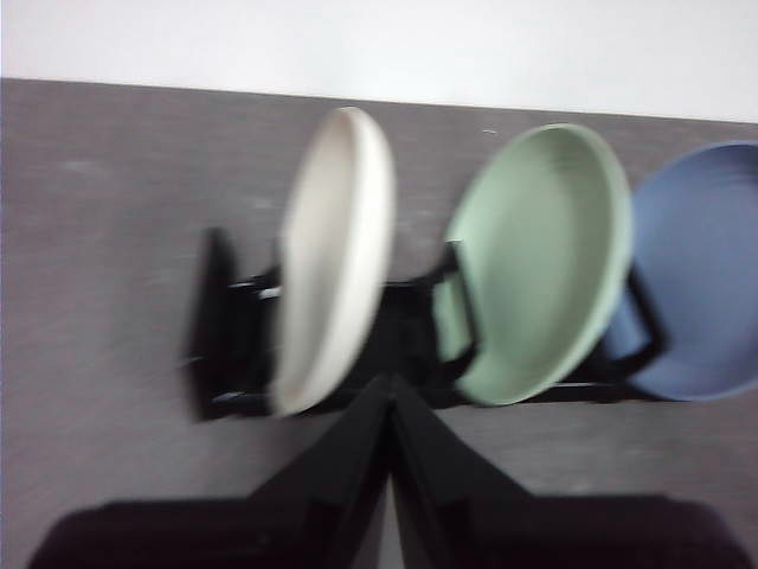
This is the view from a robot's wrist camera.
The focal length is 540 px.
1. Which half of the frame is the better place to drop a tool that must not touch the pale green plate near (540,225), right or left?
left
2. If you cut the picture in two and binned the half without the blue plate near (695,210), which half, right or left, did you bin?
left
